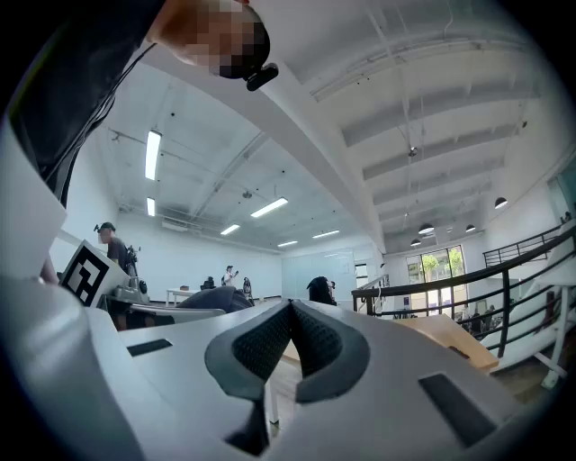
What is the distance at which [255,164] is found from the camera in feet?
8.939

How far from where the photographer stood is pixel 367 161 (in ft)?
9.144

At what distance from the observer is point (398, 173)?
2.948 metres

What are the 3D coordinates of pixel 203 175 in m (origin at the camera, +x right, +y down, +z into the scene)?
(-1.999, -1.302, 2.633)

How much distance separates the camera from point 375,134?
185.8 centimetres

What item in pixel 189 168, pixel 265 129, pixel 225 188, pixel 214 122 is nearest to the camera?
pixel 265 129

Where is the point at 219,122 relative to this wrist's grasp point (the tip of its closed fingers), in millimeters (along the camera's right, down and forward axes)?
(-1126, -1759, 1516)

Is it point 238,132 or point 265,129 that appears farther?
point 238,132

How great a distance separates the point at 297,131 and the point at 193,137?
213.8cm

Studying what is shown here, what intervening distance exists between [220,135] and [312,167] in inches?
72.87

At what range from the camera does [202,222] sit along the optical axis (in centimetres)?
441.4

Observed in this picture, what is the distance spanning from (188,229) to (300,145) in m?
4.893

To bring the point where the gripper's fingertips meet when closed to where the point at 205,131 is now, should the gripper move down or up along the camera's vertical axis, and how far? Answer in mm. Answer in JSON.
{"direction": "up", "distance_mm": 1712}

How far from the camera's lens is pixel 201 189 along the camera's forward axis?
121.44 inches

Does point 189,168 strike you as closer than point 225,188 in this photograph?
Yes

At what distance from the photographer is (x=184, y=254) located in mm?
4071

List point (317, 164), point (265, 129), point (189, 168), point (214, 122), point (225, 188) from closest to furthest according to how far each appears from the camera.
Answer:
point (265, 129) < point (317, 164) < point (214, 122) < point (189, 168) < point (225, 188)

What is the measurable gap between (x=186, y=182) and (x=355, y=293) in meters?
4.041

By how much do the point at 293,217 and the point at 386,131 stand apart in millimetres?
4100

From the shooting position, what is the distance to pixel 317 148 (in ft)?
3.214

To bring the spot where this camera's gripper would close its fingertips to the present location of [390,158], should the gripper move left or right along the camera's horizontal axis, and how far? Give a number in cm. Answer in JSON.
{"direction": "right", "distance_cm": 235.2}

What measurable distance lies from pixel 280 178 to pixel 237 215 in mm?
2371

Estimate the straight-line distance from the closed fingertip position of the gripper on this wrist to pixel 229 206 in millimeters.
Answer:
4625

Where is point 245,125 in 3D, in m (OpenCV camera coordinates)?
(-0.737, -1.686, 1.755)

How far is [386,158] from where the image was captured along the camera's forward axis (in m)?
2.632

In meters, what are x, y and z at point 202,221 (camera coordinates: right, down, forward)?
(-3.264, -0.415, 4.399)

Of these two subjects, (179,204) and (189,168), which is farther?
(179,204)
